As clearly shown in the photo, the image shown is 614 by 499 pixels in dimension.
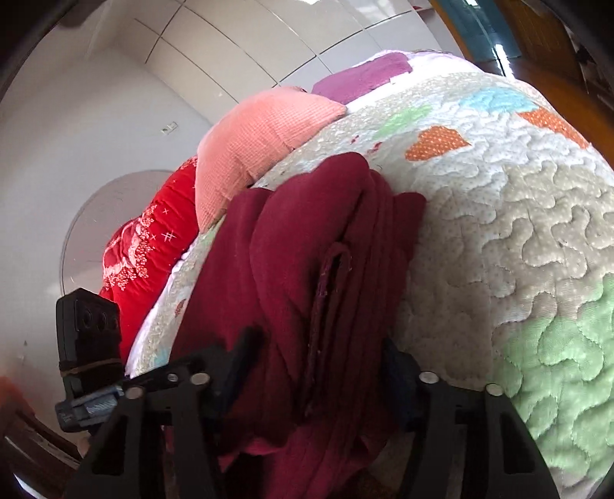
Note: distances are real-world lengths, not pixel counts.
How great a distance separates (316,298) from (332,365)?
0.030 meters

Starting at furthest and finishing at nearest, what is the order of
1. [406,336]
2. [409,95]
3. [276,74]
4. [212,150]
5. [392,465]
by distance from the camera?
[276,74] → [212,150] → [409,95] → [406,336] → [392,465]

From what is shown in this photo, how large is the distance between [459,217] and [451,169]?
51 millimetres

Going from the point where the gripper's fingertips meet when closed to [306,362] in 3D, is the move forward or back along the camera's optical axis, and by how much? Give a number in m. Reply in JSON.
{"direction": "back", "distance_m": 0.035}

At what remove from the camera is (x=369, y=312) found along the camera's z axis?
0.102 meters

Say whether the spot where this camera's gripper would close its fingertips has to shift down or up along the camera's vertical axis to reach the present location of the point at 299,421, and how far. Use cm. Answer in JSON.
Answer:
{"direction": "down", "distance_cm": 2.9}

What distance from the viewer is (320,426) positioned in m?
0.087

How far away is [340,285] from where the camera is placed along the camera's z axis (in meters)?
0.101

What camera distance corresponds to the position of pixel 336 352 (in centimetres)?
9.5

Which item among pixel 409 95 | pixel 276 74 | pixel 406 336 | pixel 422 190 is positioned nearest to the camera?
pixel 406 336

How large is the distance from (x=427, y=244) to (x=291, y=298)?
89 mm

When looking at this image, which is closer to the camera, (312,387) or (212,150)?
(312,387)

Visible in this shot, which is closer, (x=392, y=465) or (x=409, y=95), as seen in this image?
(x=392, y=465)

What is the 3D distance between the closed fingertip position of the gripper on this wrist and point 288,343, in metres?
0.033

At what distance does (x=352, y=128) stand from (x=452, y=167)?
0.257 meters

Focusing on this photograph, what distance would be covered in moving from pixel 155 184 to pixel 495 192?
6.525ft

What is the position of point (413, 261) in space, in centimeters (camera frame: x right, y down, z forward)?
(6.3, -0.6, 13.3)

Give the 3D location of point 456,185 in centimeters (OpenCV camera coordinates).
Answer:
(10.4, -6.1, 13.5)

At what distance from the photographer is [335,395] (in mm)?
90

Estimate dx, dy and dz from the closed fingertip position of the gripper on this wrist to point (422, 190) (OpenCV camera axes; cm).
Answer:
(8.4, -9.8, 2.6)

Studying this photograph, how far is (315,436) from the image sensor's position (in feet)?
0.281

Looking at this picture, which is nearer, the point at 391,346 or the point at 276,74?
the point at 391,346

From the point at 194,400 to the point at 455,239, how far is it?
0.484ft

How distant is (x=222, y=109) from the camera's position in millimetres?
1771

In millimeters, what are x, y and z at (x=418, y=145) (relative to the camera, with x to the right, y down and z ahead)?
(104, -121, 184)

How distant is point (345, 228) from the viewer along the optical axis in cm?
11.3

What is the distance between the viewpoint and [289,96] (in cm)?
39.5
